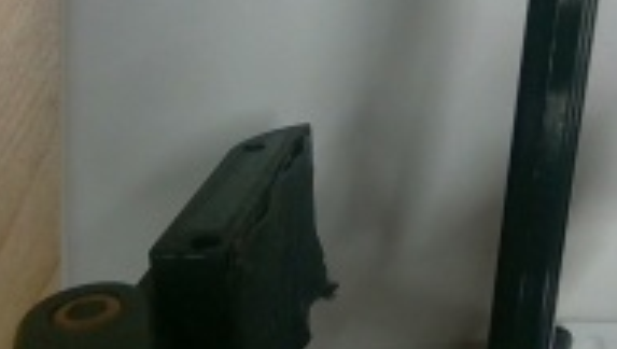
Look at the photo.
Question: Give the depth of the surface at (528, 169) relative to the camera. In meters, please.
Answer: 0.076 m

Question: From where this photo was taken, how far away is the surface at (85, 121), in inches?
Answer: 5.2 in

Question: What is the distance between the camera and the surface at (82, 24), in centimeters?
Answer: 12.7 cm

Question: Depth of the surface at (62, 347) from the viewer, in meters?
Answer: 0.069 m

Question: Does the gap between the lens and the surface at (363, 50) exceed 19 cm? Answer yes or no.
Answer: no

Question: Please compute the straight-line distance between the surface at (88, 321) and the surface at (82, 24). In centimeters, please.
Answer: 6.9 cm

